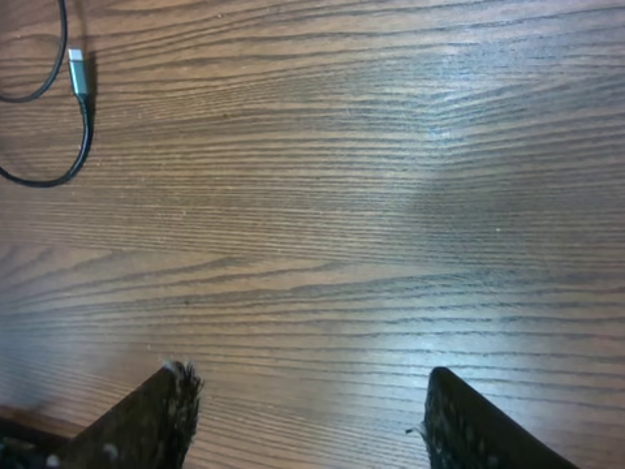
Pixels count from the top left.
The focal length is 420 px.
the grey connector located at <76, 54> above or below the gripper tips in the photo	Above.
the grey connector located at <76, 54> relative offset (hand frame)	Left: 16 cm / up: 6 cm / forward: 23 cm.
